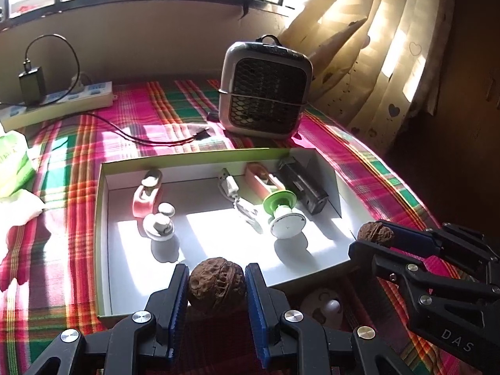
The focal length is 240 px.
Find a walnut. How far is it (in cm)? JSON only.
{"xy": [216, 284], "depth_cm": 10.8}
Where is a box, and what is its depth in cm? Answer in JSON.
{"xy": [100, 240], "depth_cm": 16.6}
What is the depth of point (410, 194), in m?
0.312
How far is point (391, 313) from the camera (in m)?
0.170
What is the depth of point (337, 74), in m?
0.532
